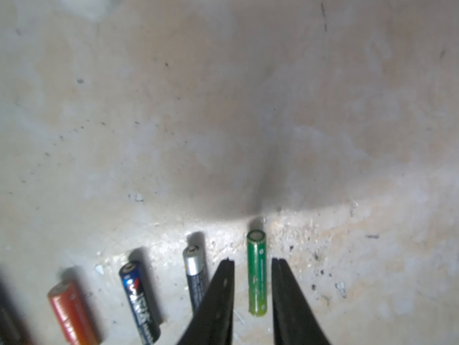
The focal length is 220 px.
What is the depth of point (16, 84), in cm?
9.6
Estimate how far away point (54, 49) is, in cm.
9.5
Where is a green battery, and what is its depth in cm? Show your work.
Location: (256, 278)
Endpoints: (256, 229), (259, 316)
Span in pixels = sqrt((259 - 256)**2 + (316 - 229)**2) = 87 px
True span ~ 4.5 cm
Distance = focal length * true span / span in pixels = 220 * 4.5 / 87 = 11.4 cm
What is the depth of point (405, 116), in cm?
11.2
